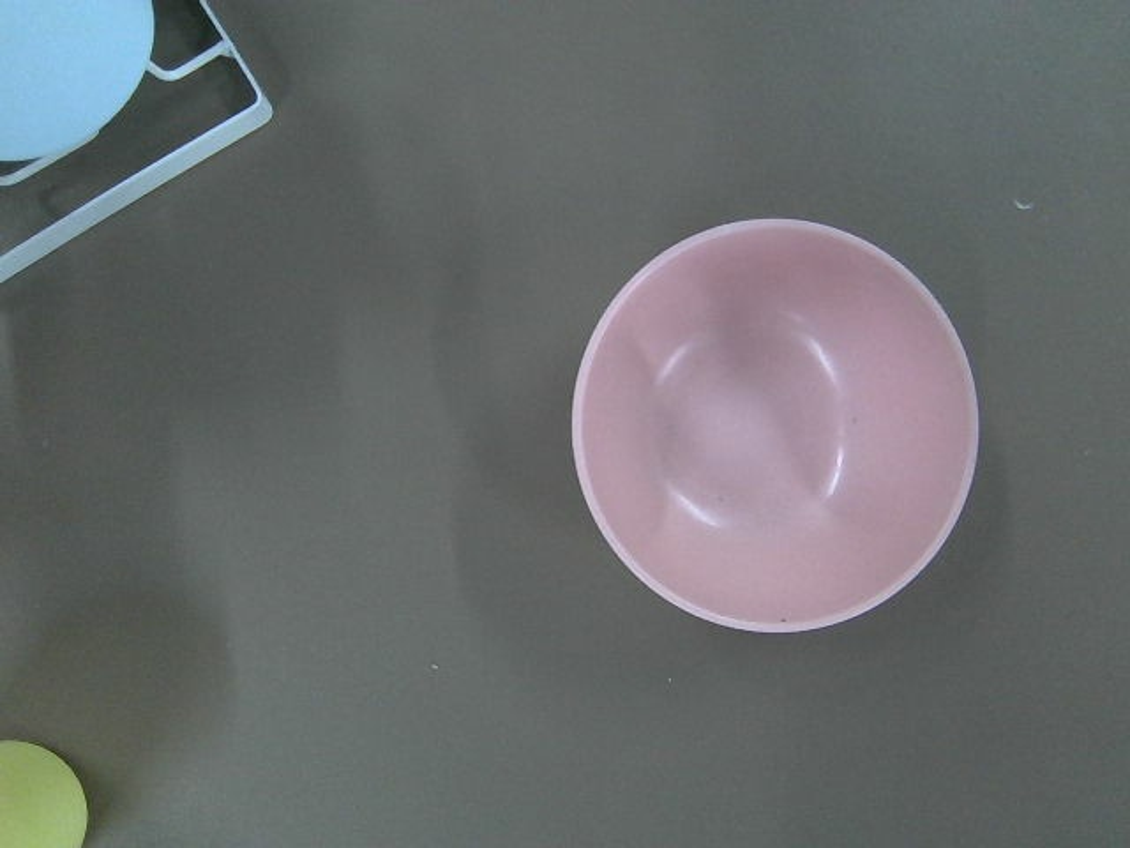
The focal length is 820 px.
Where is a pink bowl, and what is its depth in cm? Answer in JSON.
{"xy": [774, 401], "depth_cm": 32.1}
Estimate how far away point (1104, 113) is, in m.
0.335
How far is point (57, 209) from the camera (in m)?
0.309
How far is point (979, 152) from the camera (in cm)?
33.1
